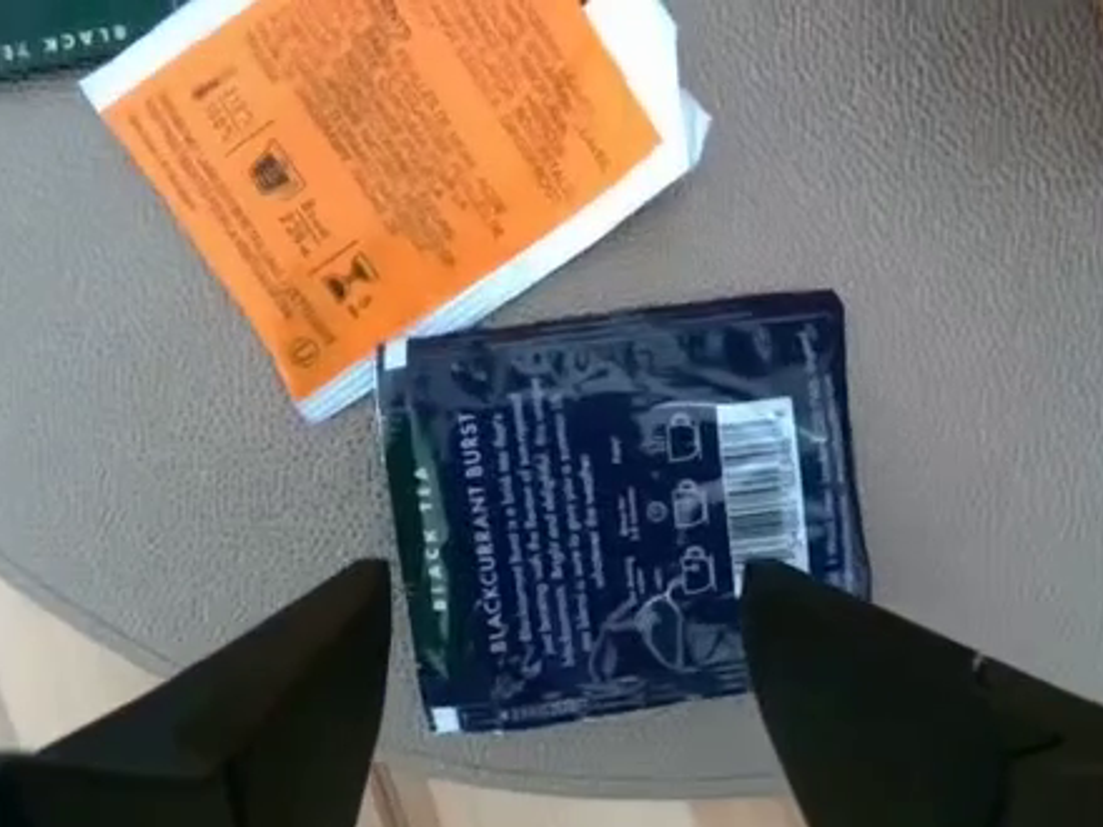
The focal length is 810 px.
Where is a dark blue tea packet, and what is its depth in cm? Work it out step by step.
Location: (622, 442)
Opposite edges: (400, 542), (853, 484)
Span in the image = √((853 - 400)² + (542 - 484)²) = 457 px
Real span ≈ 6.9 cm
Depth = focal length · real span / span in the image = 810 · 6.9 / 457 = 12.2 cm
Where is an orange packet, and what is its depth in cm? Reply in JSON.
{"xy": [372, 139], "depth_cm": 12.5}
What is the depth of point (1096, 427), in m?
0.13
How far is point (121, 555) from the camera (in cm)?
13.8
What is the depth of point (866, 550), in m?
0.13
